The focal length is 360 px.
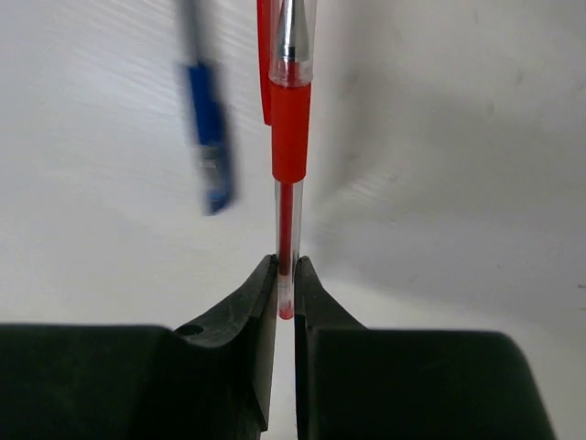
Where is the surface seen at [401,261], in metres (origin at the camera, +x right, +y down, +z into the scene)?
(0.050, 0.022, 0.178)

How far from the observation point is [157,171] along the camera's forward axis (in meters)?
0.170

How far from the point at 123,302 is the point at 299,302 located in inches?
7.52

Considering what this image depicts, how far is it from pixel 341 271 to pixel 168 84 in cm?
12.0

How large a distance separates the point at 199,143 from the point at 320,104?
56 mm

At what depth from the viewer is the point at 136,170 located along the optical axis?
0.172 metres

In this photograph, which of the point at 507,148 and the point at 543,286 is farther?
the point at 543,286

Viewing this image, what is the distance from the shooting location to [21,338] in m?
0.033

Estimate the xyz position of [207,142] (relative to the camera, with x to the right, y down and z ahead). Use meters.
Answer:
(-0.040, -0.032, 0.154)

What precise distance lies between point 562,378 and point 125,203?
0.269 m

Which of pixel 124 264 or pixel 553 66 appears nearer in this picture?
pixel 553 66

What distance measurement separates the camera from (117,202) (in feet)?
0.609

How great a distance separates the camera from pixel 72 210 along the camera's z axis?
19.5 centimetres

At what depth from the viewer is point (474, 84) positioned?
12.4 cm

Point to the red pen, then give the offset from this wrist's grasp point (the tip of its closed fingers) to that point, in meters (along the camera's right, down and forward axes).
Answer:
(290, 137), offset (0.003, -0.041, -0.051)

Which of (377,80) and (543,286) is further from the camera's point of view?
(543,286)

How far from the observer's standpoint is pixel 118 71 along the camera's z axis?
143 millimetres

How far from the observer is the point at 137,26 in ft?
0.431
